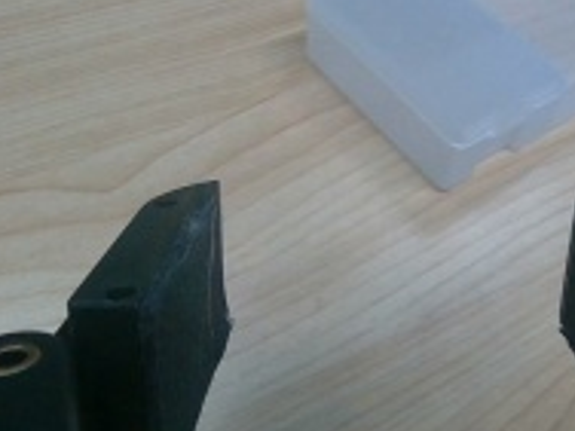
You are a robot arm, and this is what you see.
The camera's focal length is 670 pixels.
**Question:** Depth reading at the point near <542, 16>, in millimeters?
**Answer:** approx. 232 millimeters

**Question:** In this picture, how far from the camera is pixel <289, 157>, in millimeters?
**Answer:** approx. 196 millimeters

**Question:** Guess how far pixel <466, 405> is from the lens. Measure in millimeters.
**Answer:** approx. 152 millimeters

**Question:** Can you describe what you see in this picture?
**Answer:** A translucent plastic case sits on a light wood-grain surface, with the dark fingers of my gripper showing at the left and right edges.

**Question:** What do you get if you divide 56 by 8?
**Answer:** Seven

